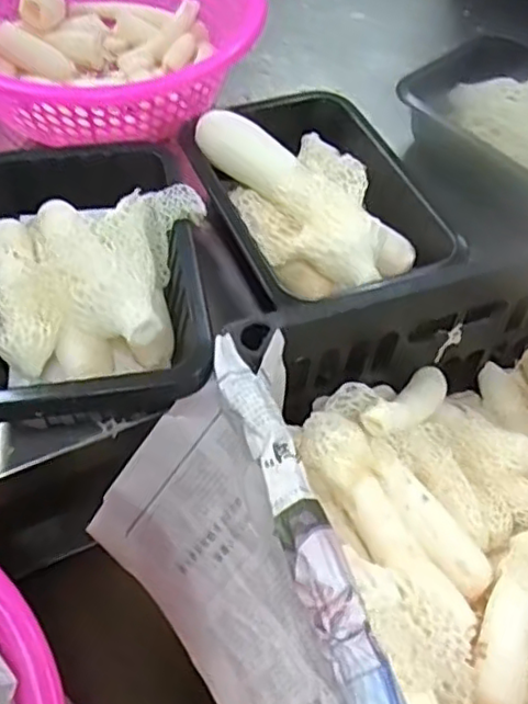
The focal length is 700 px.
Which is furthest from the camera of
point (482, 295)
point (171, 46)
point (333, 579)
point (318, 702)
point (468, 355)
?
point (171, 46)

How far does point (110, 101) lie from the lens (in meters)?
0.527

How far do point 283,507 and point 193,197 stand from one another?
0.229 metres

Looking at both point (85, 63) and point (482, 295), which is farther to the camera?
point (85, 63)

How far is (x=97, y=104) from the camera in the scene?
52.6 centimetres

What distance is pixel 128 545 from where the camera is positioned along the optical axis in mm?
484

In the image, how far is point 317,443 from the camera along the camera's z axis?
457 mm

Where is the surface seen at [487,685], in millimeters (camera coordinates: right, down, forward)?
(128, 192, 409)

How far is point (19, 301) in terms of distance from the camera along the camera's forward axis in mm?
433

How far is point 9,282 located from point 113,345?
0.255 feet

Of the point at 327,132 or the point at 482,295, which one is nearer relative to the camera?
the point at 482,295

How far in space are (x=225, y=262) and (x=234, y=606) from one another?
256 mm

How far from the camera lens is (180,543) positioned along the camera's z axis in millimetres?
470

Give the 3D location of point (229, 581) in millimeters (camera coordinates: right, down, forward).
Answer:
(-22, 149, 453)

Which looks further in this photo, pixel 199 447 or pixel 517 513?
pixel 517 513

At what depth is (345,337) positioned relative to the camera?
1.585 ft

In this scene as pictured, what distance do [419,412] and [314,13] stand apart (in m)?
0.482

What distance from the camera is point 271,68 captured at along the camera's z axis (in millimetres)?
697

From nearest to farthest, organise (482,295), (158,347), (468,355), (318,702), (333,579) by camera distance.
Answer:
(333,579) → (318,702) → (158,347) → (482,295) → (468,355)

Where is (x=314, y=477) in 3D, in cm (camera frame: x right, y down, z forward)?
(3.3, 8.2, 45.7)

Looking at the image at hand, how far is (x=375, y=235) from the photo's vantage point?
0.494m

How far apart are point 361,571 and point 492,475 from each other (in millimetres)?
148

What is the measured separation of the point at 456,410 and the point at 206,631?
243 mm
